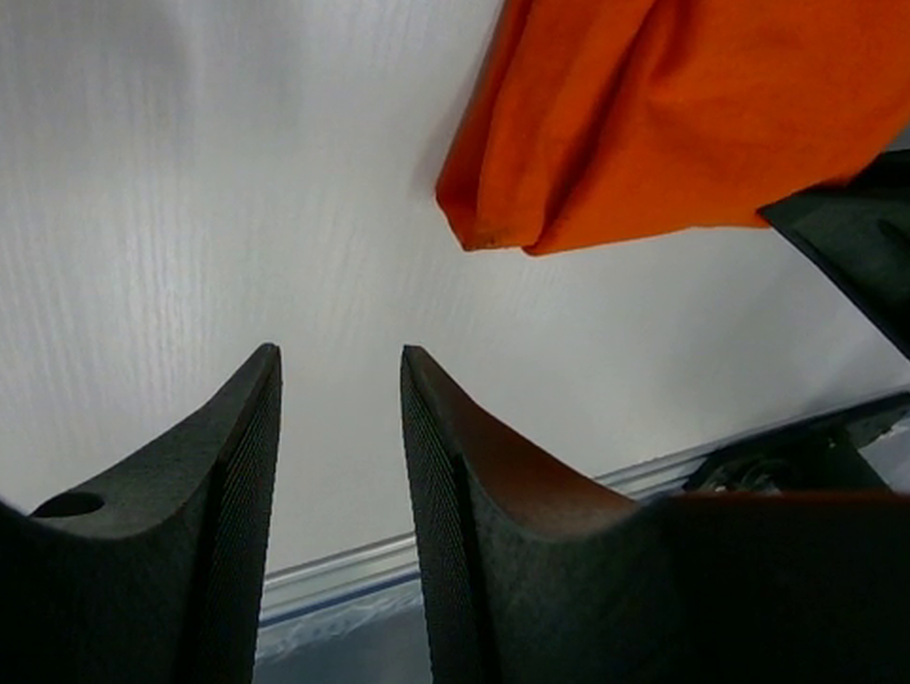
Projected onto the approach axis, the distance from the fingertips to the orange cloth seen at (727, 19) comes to 9 cm.
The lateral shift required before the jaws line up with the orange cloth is 10 cm right.
